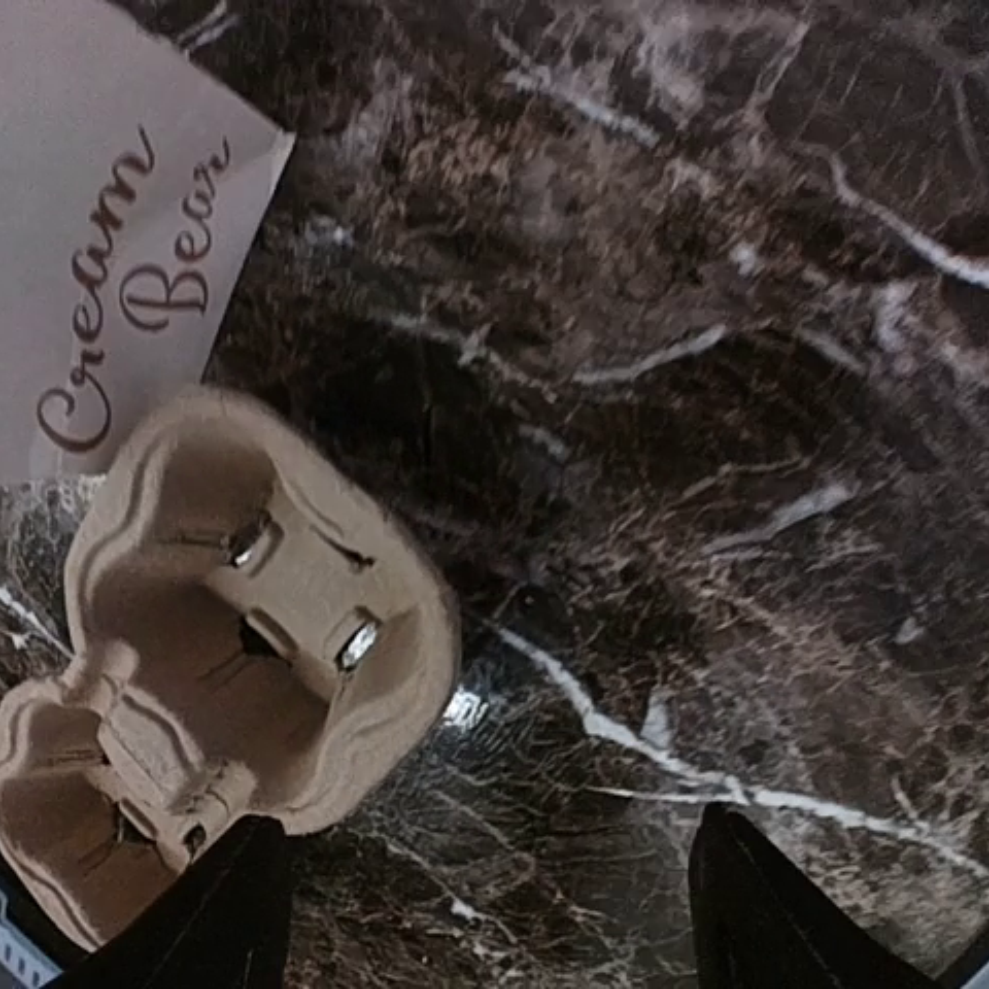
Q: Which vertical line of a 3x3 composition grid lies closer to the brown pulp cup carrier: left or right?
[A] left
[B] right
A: A
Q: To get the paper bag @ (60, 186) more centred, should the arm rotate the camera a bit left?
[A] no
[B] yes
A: B
